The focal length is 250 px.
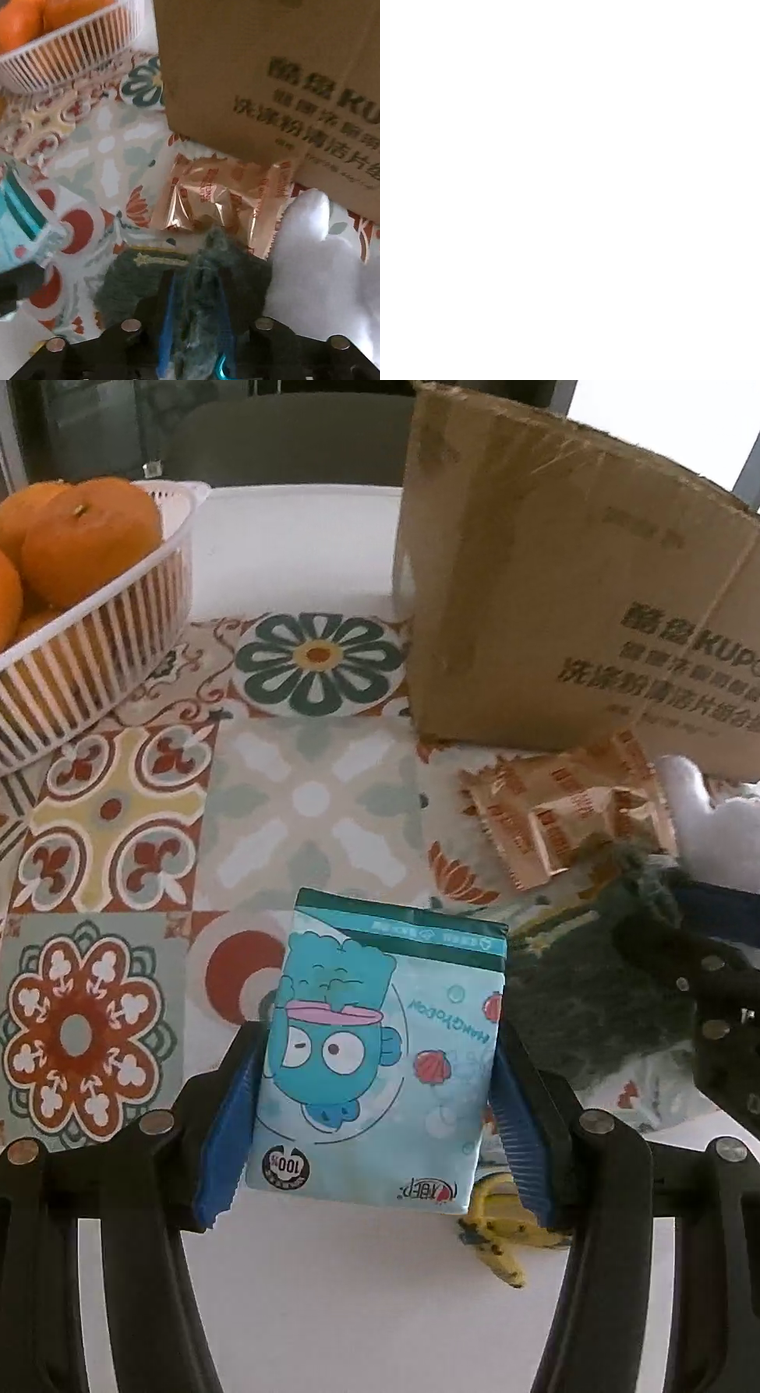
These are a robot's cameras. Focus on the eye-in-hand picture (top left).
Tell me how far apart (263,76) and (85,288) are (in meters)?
0.169

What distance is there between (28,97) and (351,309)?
0.368m

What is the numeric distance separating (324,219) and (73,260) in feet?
0.554

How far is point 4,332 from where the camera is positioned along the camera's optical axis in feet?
0.437

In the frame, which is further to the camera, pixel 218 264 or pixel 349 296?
pixel 218 264

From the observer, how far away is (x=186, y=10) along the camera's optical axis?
0.101 meters

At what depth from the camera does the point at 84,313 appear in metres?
0.143

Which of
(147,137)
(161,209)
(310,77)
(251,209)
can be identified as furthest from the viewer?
(147,137)

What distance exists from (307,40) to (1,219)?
0.169 metres

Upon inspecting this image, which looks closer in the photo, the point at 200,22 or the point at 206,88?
the point at 200,22

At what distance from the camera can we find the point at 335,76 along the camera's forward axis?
9.2 centimetres

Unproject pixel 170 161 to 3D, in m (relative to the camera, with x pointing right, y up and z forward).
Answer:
(-0.015, 0.022, 0.194)

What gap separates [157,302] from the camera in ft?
0.300

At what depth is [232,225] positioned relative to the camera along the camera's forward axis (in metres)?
0.137

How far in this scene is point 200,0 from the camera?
93mm

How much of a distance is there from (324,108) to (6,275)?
0.173 meters

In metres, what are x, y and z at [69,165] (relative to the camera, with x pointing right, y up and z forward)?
(-0.104, 0.023, 0.200)

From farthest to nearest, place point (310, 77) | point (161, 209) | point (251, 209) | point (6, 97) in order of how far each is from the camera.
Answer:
point (6, 97)
point (161, 209)
point (251, 209)
point (310, 77)

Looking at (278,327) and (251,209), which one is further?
(251,209)

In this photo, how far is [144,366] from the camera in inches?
2.37

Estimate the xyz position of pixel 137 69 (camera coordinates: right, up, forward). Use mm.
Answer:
(-60, 139, 258)

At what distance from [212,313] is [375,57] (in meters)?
0.136

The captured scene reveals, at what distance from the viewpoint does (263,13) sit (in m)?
0.085
